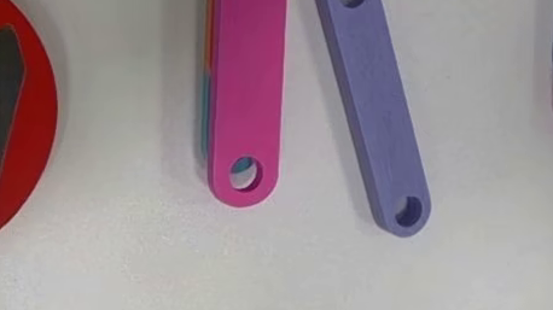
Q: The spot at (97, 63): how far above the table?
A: approx. 0 millimetres
